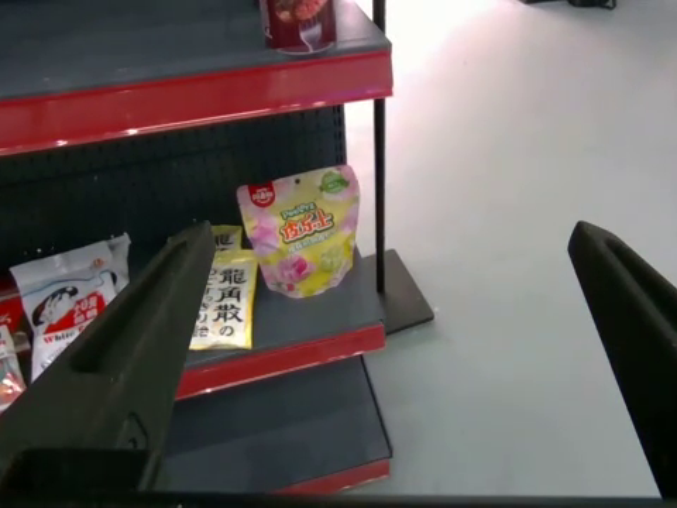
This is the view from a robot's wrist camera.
Q1. What is the distance between the camera and pixel [95, 55] (m)? Return JSON.
A1. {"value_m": 0.43}

Q2. the depth at pixel [429, 68] (m)? Return JSON.
A2. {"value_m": 2.30}

Q3. How do pixel [525, 232] and pixel [175, 105] compare, which is closer to the camera? Return JSON.
A3. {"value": "pixel [175, 105]"}

Q4. how about pixel [645, 201], is it farther than 0.8m from the camera
Return JSON.
A4. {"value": true}

Q5. Judging from the image, how far is pixel [645, 201] from pixel [95, 55] (m)? Return JSON.
A5. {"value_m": 1.81}

Q6. Could you estimate how far pixel [246, 184] is from the camera (m)? Return JSON.
A6. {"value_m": 0.85}

Q7. What is the direct line distance between pixel [525, 232] and pixel [605, 89] (m)? Return JSON.
A7. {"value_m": 1.12}

